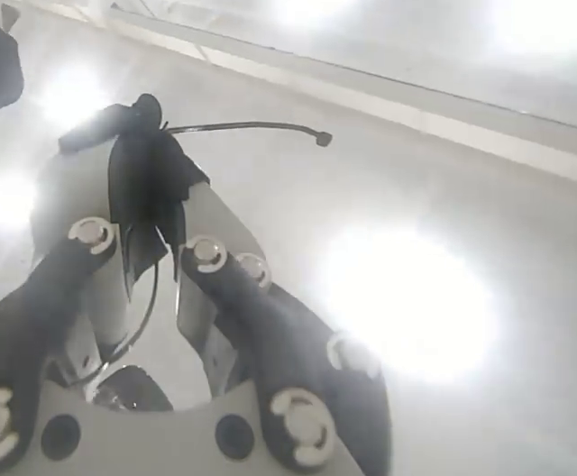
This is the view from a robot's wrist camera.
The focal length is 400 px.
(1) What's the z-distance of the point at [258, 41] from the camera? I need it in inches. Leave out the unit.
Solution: 108.3
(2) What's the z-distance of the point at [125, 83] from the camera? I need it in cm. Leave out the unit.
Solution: 338.4
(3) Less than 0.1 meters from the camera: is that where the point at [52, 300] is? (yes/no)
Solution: yes
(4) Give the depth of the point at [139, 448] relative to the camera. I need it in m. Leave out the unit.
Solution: 0.067
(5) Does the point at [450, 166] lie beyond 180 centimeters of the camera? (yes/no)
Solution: yes
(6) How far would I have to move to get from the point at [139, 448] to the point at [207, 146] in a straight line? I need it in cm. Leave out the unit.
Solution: 295.2
